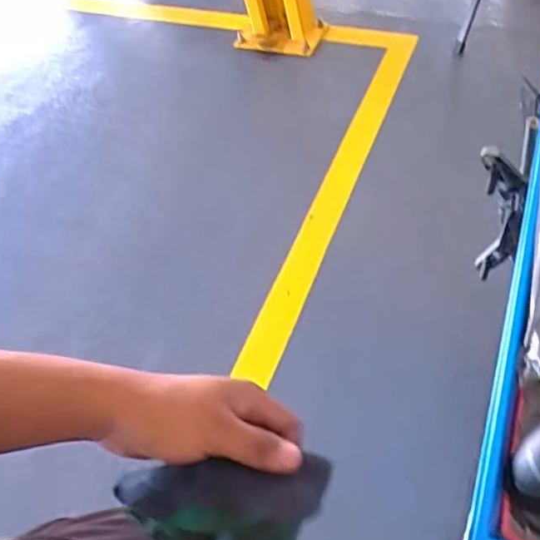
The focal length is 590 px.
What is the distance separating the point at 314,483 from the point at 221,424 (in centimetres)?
7.4

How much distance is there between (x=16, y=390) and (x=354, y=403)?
134.2 cm

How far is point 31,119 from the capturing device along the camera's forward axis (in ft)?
7.937

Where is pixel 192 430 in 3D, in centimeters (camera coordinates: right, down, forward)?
(-4.6, 10.2, 42.3)

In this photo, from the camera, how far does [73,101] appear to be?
2462 mm

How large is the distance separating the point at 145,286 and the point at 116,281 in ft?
0.289

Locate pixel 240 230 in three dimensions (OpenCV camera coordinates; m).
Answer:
(-0.087, -0.138, 1.969)

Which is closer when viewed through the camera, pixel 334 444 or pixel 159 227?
pixel 334 444

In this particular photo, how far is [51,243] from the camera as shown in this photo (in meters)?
2.046

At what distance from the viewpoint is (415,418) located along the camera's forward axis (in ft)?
5.236

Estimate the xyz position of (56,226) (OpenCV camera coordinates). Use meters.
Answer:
(-0.673, -0.158, 2.097)

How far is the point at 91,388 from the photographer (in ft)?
1.385

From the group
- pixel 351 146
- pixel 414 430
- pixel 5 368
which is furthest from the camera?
pixel 351 146

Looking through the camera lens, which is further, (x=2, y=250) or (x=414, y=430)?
(x=2, y=250)

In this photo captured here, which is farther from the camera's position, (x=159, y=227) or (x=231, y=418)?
(x=159, y=227)

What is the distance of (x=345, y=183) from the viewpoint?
183.7cm

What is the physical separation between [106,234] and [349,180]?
2.597 ft

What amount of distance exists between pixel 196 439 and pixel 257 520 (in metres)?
0.064

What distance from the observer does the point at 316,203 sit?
1.822 metres

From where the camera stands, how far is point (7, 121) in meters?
2.473

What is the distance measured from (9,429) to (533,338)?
1.237ft

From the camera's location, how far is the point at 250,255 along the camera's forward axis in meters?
1.910

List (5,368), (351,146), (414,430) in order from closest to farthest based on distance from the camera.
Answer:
(5,368) < (414,430) < (351,146)
